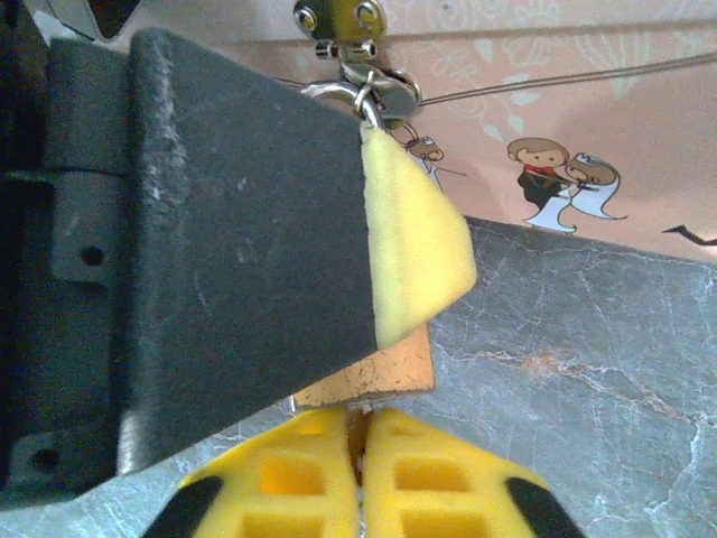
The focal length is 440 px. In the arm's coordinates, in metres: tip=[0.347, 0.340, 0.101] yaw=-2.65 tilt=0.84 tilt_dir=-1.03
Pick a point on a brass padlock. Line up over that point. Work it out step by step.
Brass padlock: pixel (374, 368)
Going straight down, the gripper lands at: (374, 435)
Offset right in the picture: about 0.003 m
Offset up in the picture: about 0.011 m
Picture right, in the arm's axes = (cos(yaw), sin(yaw)) = (cos(-2.65), sin(-2.65)) = (-0.882, -0.472)
Picture up, in the arm's axes = (-sin(yaw), cos(yaw)) = (0.472, -0.882)
Move = offset right * picture right + offset up * picture up = 0.003 * (-0.882, -0.472) + 0.011 * (0.472, -0.882) = (0.003, -0.011) m
Goal = tip + move = (0.347, 0.340) + (0.003, -0.011) = (0.350, 0.329) m
Length of the move = sqrt(0.003^2 + (-0.011)^2) = 0.011 m
Lined up already (within 0.02 m)? 0.011 < 0.02, so yes
